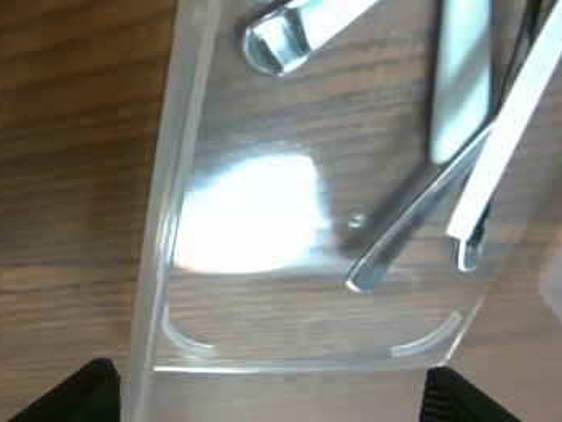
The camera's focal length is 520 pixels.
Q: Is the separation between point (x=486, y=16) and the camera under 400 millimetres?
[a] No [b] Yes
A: b
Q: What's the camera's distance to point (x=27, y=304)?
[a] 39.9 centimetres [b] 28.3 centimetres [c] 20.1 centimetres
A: c
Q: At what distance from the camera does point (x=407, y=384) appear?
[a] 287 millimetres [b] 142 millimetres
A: a
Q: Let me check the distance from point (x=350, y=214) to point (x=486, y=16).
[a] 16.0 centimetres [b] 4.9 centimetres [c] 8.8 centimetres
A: c
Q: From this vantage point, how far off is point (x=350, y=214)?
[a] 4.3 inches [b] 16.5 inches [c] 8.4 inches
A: c
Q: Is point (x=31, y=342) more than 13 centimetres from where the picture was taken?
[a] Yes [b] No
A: a
